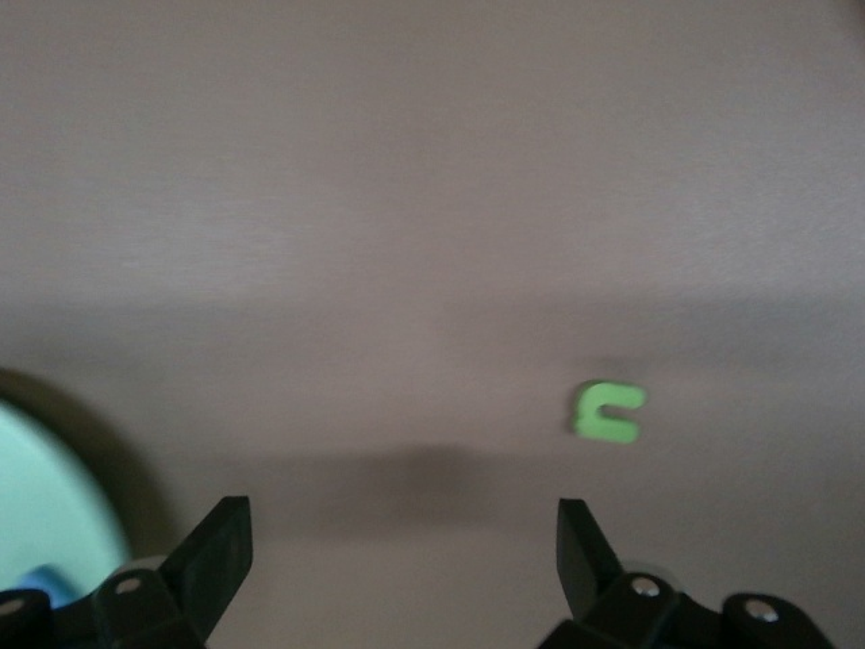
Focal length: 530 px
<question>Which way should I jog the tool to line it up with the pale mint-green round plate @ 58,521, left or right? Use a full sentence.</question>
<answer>To line up with the pale mint-green round plate @ 58,521, the gripper must shift left.</answer>
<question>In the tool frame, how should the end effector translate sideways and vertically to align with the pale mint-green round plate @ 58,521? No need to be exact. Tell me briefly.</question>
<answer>It's 16 centimeters left and 3 centimeters down.</answer>
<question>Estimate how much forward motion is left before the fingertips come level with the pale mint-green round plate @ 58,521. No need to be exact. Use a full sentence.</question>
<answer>The along-axis distance from the fingertips to the pale mint-green round plate @ 58,521 works out to 6 centimeters.</answer>
